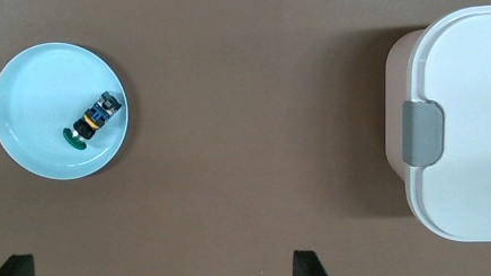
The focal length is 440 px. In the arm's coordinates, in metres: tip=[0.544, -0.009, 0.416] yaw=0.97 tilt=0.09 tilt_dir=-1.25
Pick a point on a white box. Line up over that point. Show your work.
White box: at (489, 124)
Going straight down, the gripper lands at: (203, 91)
Error right in the image: about 0.281 m
Error up in the image: about -0.011 m
Image right, in the arm's axes = (cos(yaw), sin(yaw)) = (cos(0.97), sin(0.97)) = (0.565, 0.825)
Image up, in the arm's axes = (-sin(yaw), cos(yaw)) = (-0.825, 0.565)
Move = error right * image right + error up * image up = 0.281 * (0.565, 0.825) + (-0.011) * (-0.825, 0.565) = (0.168, 0.226) m
Goal = tip + move = (0.544, -0.009) + (0.168, 0.226) = (0.712, 0.217) m
Distance to move = sqrt(0.168^2 + 0.226^2) = 0.282 m
Already lined up (within 0.02 m)? 0.282 >= 0.02, so no
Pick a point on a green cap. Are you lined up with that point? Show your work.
Green cap: at (96, 119)
Going straight down, the gripper lands at: (203, 91)
Error right in the image: about -0.136 m
Error up in the image: about -0.030 m
Image right, in the arm's axes = (cos(yaw), sin(yaw)) = (cos(0.97), sin(0.97)) = (0.565, 0.825)
Image up, in the arm's axes = (-sin(yaw), cos(yaw)) = (-0.825, 0.565)
Move = error right * image right + error up * image up = -0.136 * (0.565, 0.825) + (-0.030) * (-0.825, 0.565) = (-0.052, -0.129) m
Goal = tip + move = (0.544, -0.009) + (-0.052, -0.129) = (0.492, -0.138) m
Distance to move = sqrt((-0.052)^2 + (-0.129)^2) = 0.139 m
Lined up (within 0.02 m)? 0.139 >= 0.02, so no
